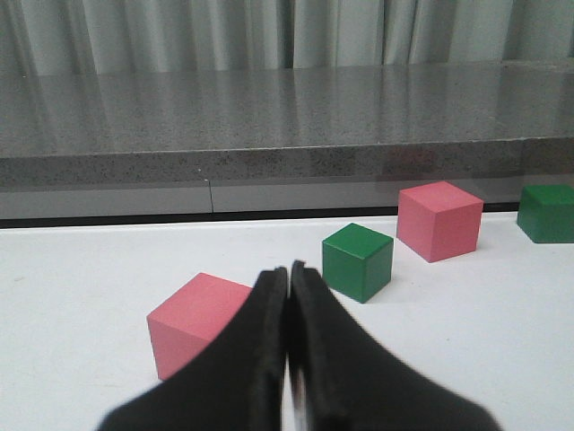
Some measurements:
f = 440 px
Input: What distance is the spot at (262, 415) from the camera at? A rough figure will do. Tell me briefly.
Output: 6 centimetres from the camera.
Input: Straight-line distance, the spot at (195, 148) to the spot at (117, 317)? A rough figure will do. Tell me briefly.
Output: The distance is about 21 centimetres.
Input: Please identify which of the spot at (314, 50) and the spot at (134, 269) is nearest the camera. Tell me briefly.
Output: The spot at (134, 269) is closer.
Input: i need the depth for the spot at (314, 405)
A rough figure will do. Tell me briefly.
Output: Roughly 7 centimetres from the viewpoint.
